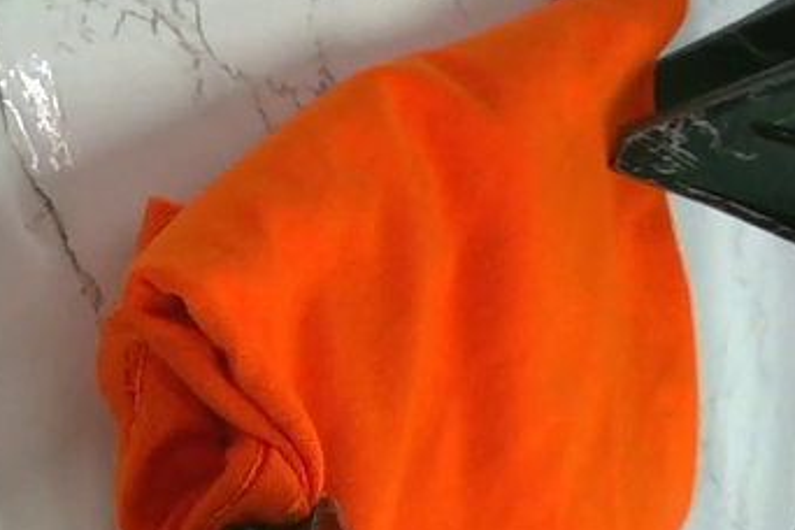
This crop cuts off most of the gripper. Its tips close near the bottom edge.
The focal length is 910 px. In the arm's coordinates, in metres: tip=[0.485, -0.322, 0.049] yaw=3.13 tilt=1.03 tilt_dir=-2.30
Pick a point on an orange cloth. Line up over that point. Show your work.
Orange cloth: pixel (417, 314)
Where the gripper would land: (149, 476)
Gap right in the image ~ 0.047 m
Gap up in the image ~ 0.030 m
Image right, in the arm's axes = (cos(yaw), sin(yaw)) = (cos(3.13), sin(3.13)) = (-1.000, 0.012)
Image up, in the arm's axes = (-sin(yaw), cos(yaw)) = (-0.012, -1.000)
Move = gap right * image right + gap up * image up = 0.047 * (-1.000, 0.012) + 0.030 * (-0.012, -1.000) = (-0.047, -0.029) m
Target = tip + move = (0.485, -0.322) + (-0.047, -0.029) = (0.438, -0.351) m
Length of the move = sqrt((-0.047)**2 + (-0.029)**2) = 0.055 m
Lined up before moving (within 0.02 m)? 0.055 >= 0.02, so no
